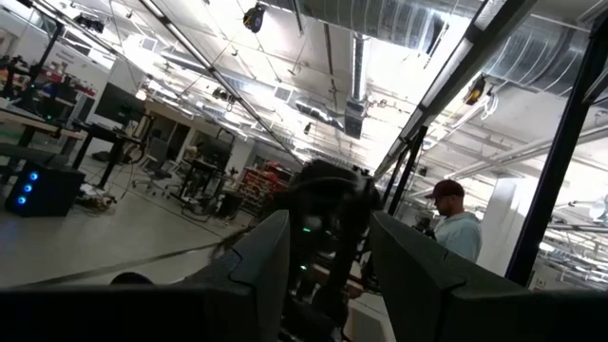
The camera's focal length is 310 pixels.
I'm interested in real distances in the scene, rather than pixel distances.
If I drew a straight line from the spot at pixel <310, 85> to the spot at pixel <443, 123>, how long would it be?
~2.18 metres.
is the spot at pixel <310, 85> closer than 2.4 metres to the camera
Nope.
Give the depth of the spot at pixel <328, 131> relative to the camera.
~5.68 metres.
Quick one: depth of the spot at pixel <443, 123>?
~3.67 metres.
Guess how far the spot at pixel <182, 173> is from the lens.
~5.47 metres.
Tell me the distance between the camera and the spot at pixel <412, 202>.
~5.21 metres.
